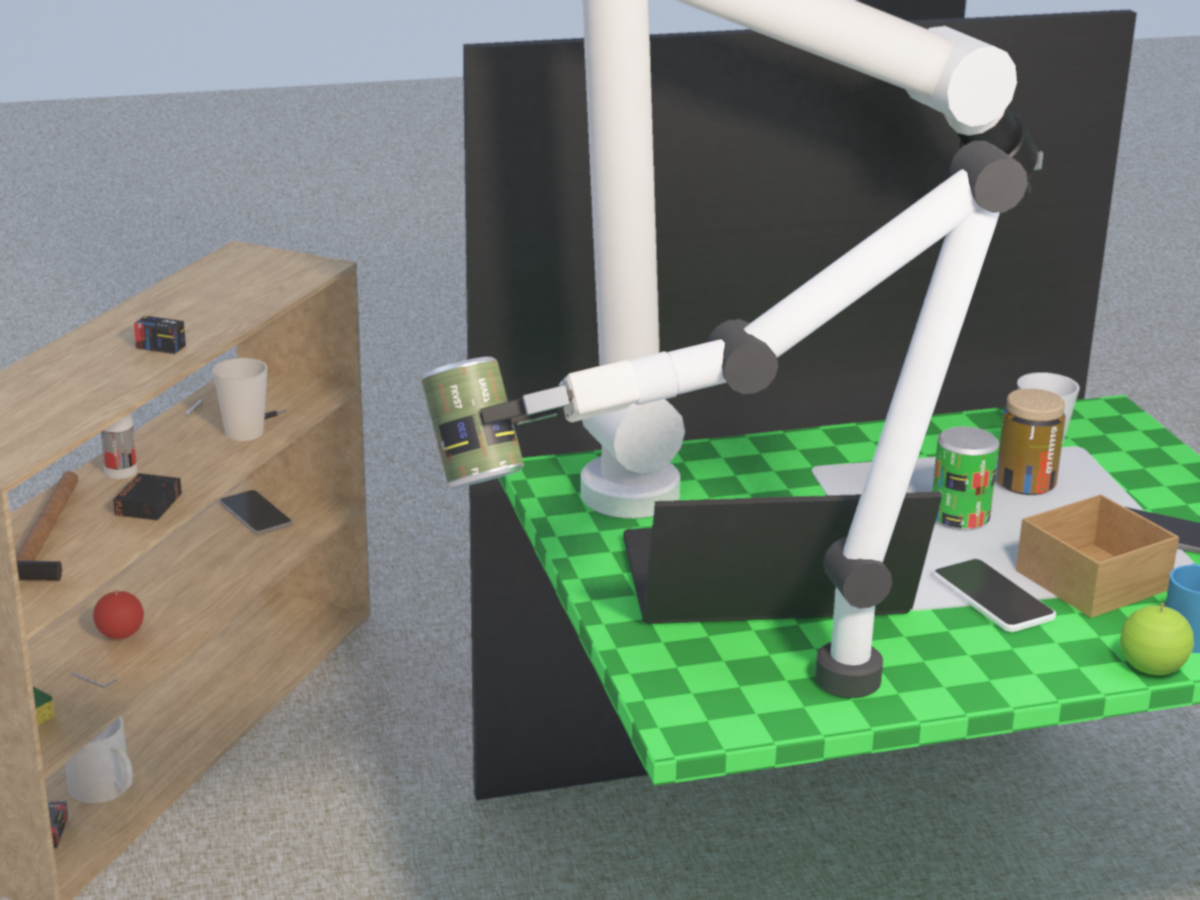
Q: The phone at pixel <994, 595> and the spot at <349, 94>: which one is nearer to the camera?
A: phone at pixel <994, 595>
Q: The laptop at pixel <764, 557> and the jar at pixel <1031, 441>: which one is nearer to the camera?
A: laptop
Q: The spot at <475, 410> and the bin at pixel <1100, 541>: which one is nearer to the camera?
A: spot at <475, 410>
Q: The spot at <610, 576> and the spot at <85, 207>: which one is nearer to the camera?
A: spot at <610, 576>
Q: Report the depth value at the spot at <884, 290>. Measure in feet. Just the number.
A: 9.0
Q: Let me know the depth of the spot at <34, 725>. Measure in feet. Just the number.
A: 8.4
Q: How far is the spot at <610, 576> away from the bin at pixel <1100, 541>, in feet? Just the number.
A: 1.9
